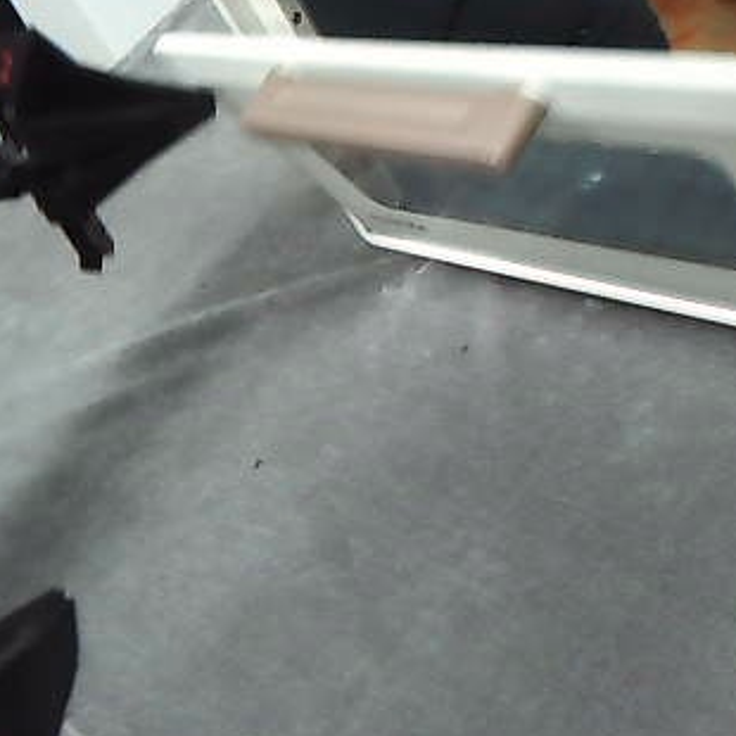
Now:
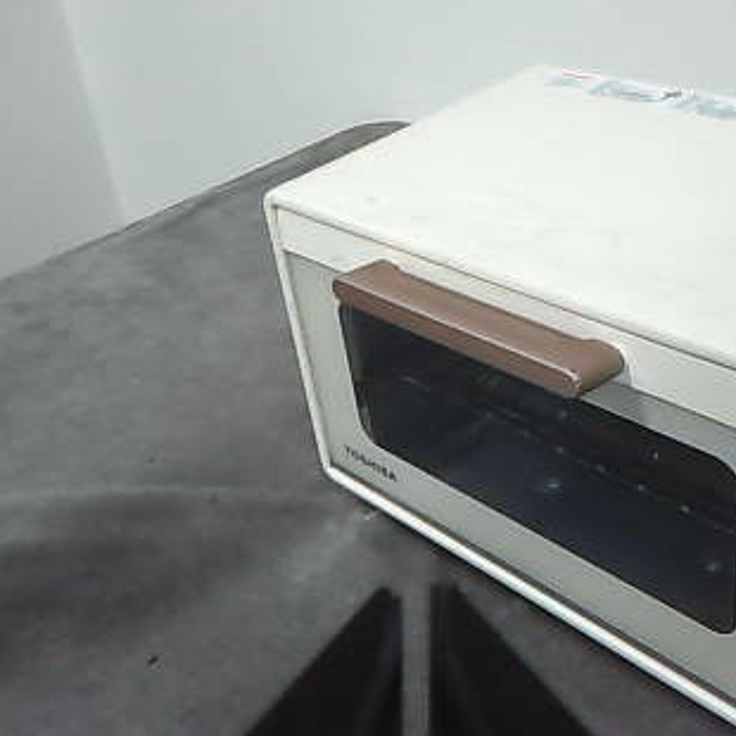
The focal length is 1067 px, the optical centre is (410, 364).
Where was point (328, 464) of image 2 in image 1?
[367, 233]
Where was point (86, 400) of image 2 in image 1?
[125, 249]
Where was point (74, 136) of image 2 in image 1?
[44, 3]
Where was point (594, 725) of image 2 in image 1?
[694, 393]
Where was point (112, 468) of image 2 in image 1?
[168, 304]
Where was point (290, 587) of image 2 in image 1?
[366, 359]
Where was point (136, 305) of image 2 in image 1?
hidden
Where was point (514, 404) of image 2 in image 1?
hidden
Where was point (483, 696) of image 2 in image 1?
on the gripper
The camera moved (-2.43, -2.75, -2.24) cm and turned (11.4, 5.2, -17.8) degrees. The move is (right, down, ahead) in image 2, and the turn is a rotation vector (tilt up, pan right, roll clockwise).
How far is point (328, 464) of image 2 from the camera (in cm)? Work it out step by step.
Same point in image 1: (367, 233)
Lens distortion: small
With the camera's turn undone = (367, 233) rotated by (-11.4, -5.2, 17.8) degrees = (281, 421)
Parallax in x = 281 - 328 = -47 px
Pixels from centre = 281 - 410 = -129 px
Depth = (focal length · move right - pixels from centre · move ahead) / parallax = (1067 · (-2.43) - (-129) · (-2.24)) / (-47) = (-2592.81 - 288.96) / (-47) = -2881.77 / (-47) = 61.3 cm
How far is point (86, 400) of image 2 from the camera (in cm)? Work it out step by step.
Same point in image 1: (125, 249)
Lens distortion: small
With the camera's turn undone = (125, 249) rotated by (-11.4, -5.2, 17.8) degrees = (40, 360)
Parallax in x = 40 - 86 = -46 px
Pixels from centre = 40 - 410 = -370 px
Depth = (focal length · move right - pixels from centre · move ahead) / parallax = (1067 · (-2.43) - (-370) · (-2.24)) / (-46) = (-2592.81 - 828.8) / (-46) = -3421.61 / (-46) = 74.4 cm
